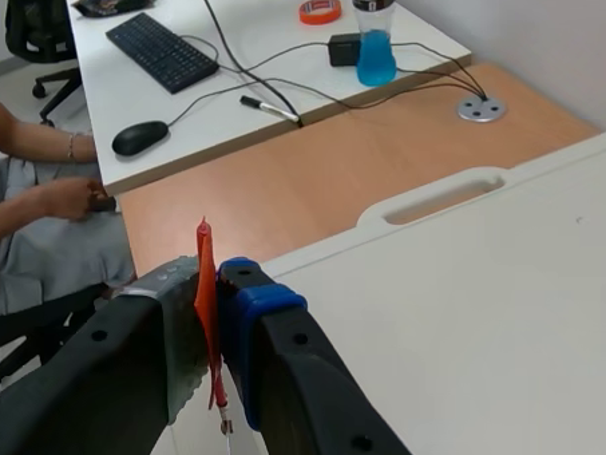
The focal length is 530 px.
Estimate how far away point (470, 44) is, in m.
0.947
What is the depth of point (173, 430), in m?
0.330
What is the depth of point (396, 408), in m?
0.315
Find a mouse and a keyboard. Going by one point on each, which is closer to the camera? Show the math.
Mouse: at (139, 139), depth ~ 90.7 cm
Keyboard: at (161, 50), depth ~ 112.7 cm
Comparison: 90.7 < 112.7
Closer to the camera: mouse
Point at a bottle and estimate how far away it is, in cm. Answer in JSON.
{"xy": [375, 16], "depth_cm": 83.6}
